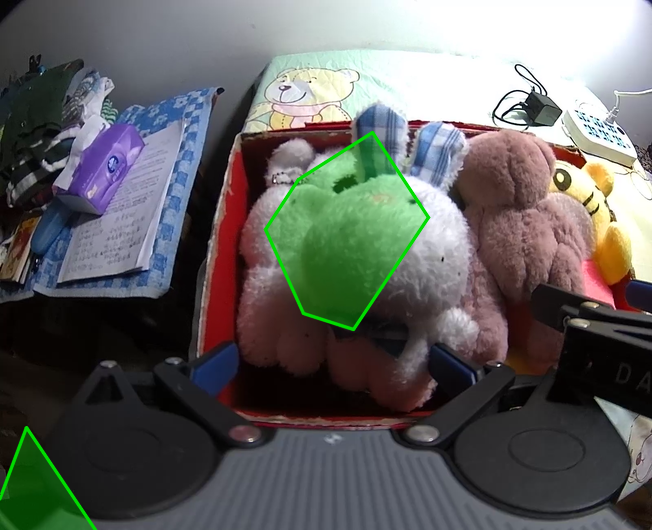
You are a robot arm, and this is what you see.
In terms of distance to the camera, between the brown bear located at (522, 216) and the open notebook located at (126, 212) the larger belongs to the open notebook.
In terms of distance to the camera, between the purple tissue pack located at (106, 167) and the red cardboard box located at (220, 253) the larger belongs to the purple tissue pack.
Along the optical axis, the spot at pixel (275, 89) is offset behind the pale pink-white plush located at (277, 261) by 0.250 meters.
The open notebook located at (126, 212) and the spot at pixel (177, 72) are 0.369 meters apart.
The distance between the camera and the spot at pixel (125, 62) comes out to 0.421 meters.
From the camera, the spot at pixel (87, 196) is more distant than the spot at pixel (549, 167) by 0.175 meters.
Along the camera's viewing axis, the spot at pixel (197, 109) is 0.438 meters out.
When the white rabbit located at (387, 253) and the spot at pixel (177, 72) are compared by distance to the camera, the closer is the white rabbit located at (387, 253).
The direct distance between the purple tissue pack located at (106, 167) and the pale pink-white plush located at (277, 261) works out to 0.390 meters.
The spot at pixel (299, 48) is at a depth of 0.475 meters.
